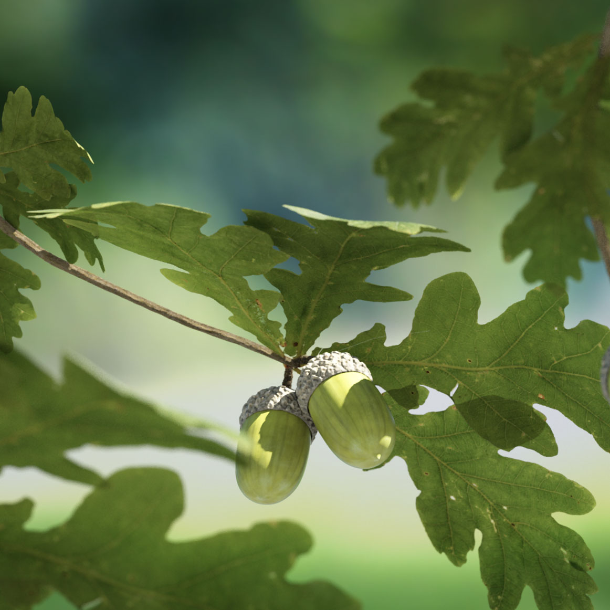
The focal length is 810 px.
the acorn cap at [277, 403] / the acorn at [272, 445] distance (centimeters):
1.3
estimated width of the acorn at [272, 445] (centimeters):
1.7
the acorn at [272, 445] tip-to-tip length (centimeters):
2.8
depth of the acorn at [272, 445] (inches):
7.4
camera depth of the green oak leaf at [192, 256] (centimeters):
19.7
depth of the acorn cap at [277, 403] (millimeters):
198
